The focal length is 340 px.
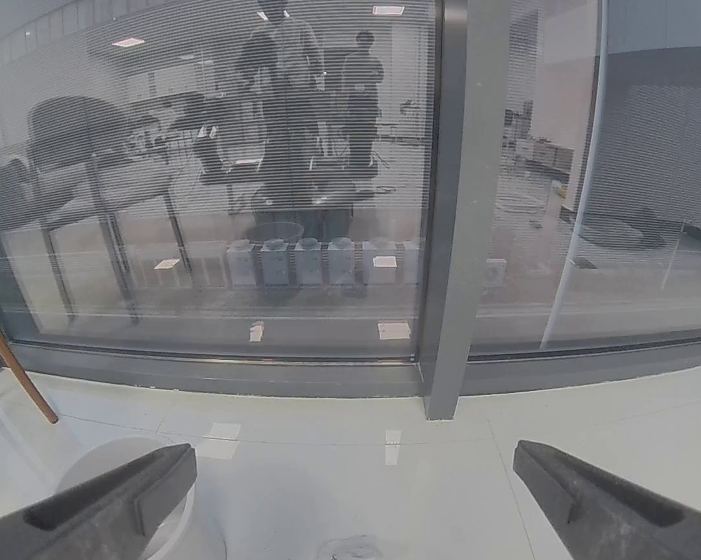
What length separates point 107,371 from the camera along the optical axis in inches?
32.14

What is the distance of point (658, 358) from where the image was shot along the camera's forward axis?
2.500 feet

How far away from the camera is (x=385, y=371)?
0.795 metres

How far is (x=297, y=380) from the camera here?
0.805 m

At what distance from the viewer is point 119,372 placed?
81.6 cm

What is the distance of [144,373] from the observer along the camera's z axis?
813mm
